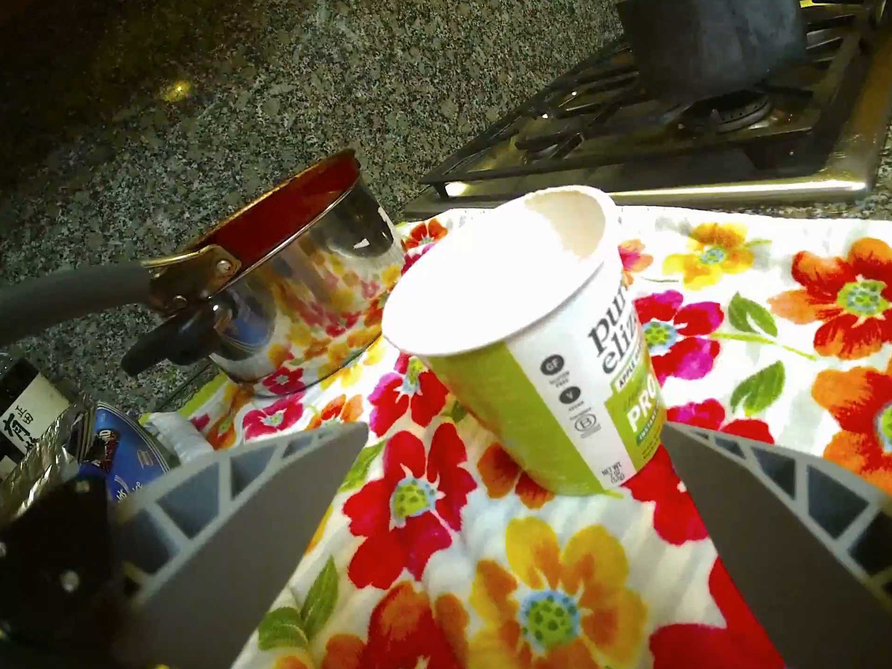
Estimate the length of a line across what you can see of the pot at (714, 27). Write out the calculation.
Actual span ≈ 13.2 cm
Opposite edges: (634, 57), (798, 0)
Span in pixels = √((798 - 634)² + (57 - 0)²) = 174 px
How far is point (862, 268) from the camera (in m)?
0.19
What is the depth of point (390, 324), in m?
0.14
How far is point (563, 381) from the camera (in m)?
0.13
